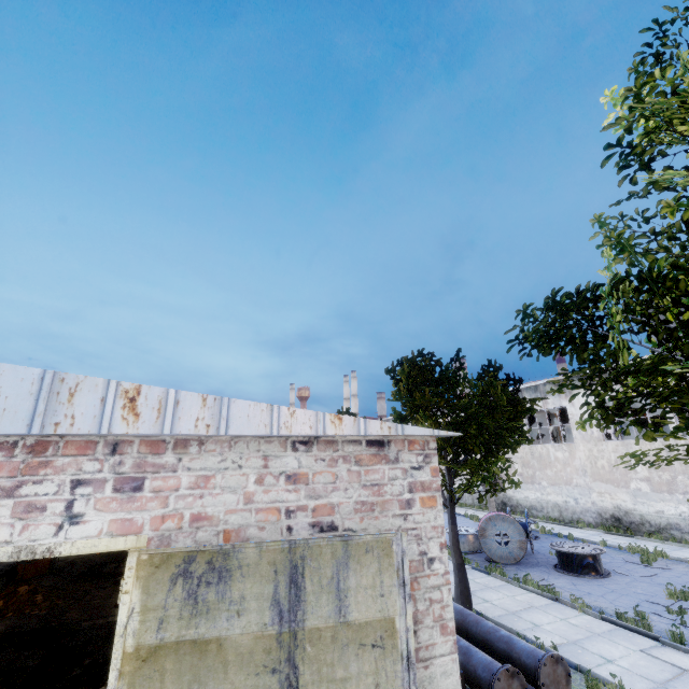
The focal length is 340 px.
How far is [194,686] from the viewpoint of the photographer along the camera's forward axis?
9.80ft

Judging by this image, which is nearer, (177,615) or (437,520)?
(177,615)

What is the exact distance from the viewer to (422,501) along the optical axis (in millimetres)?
4469

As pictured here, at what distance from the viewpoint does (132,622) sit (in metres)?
3.04

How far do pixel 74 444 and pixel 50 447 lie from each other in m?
0.19

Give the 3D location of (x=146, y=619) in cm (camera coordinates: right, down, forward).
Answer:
(-176, 245, 306)

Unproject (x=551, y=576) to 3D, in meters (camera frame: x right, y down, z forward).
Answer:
(8.42, 9.42, 13.99)

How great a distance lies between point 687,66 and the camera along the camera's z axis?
537cm

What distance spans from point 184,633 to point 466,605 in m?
10.4

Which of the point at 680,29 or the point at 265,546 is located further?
the point at 680,29

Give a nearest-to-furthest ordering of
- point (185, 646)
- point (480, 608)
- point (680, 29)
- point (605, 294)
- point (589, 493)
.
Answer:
point (185, 646), point (605, 294), point (680, 29), point (480, 608), point (589, 493)

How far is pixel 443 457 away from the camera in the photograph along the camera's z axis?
1067cm

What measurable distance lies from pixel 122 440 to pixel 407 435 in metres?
3.25

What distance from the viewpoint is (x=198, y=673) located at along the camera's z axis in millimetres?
3021

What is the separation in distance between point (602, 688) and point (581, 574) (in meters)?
8.10

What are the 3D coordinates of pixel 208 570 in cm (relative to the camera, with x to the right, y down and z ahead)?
(-129, 214, 327)

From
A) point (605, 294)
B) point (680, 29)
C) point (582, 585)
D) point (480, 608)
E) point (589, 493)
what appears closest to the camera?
point (605, 294)

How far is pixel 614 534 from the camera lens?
20.7m

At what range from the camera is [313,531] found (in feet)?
12.7

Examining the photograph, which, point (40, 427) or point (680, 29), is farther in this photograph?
point (680, 29)

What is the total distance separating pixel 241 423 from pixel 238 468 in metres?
0.53

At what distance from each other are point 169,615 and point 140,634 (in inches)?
9.9

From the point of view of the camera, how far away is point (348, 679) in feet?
10.6
